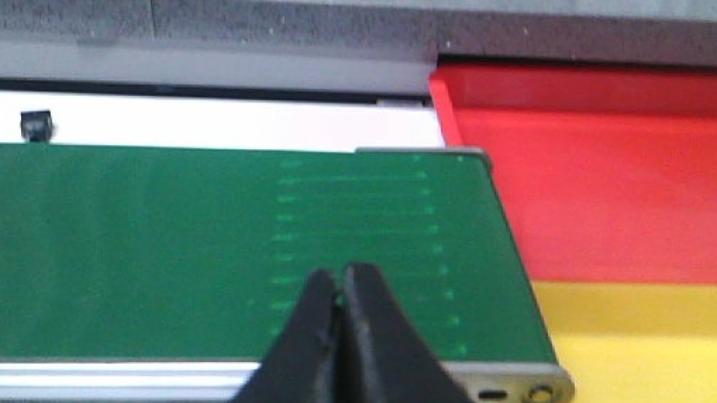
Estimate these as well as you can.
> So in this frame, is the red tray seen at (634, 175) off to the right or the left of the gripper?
right
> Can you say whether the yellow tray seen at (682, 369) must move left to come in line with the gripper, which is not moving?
yes
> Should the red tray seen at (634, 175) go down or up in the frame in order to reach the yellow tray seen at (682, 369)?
down
